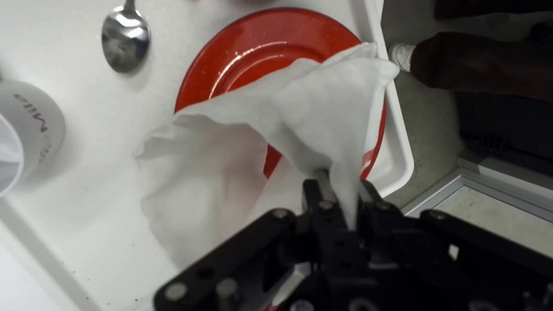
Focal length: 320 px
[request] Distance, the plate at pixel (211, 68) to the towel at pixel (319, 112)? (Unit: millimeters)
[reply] Just about 193 mm.
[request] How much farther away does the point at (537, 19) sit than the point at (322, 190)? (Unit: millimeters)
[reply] 1378 mm farther.
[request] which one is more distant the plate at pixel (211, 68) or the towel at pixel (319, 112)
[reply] The farther one is the plate.
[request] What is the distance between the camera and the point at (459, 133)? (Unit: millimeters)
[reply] Close to 1548 mm.
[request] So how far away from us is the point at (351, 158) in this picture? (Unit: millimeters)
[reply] That's 159 mm.
